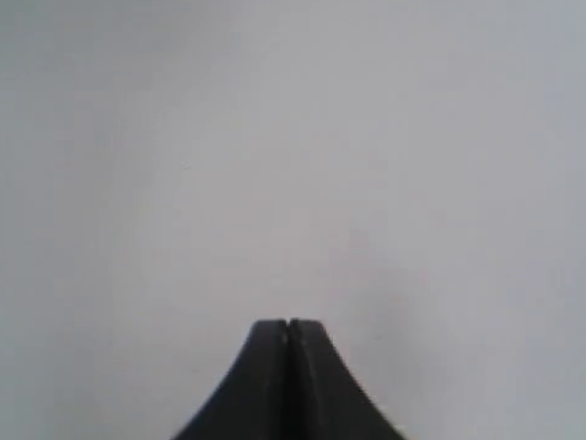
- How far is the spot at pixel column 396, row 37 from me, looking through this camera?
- Roughly 64.5 cm
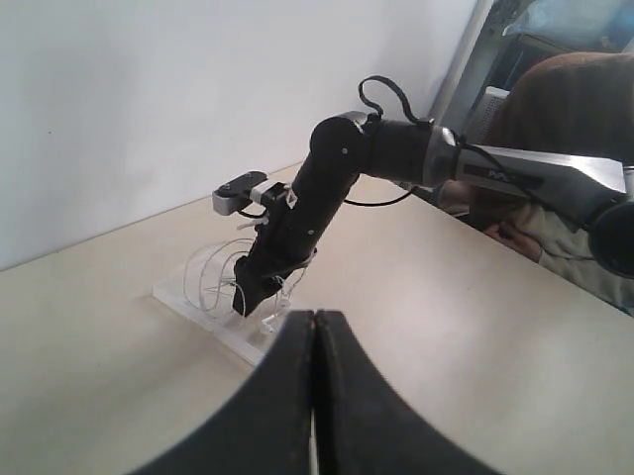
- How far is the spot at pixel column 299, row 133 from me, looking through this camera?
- Roughly 93.2 cm
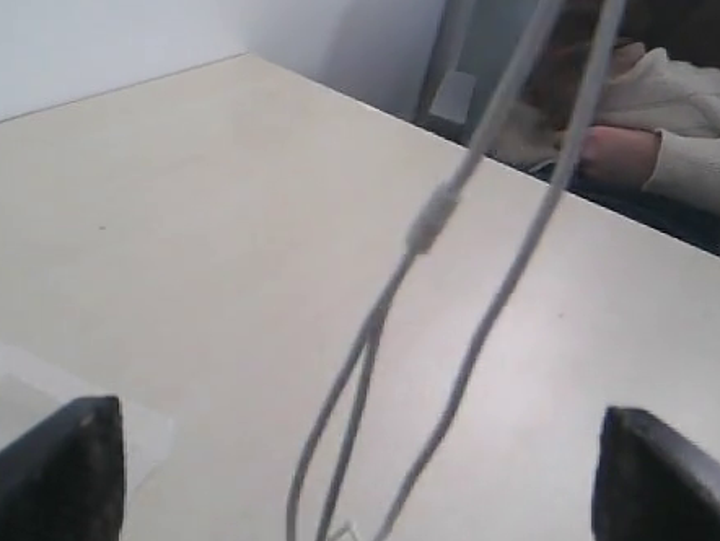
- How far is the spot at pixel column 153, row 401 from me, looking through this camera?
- Roughly 39.0 cm
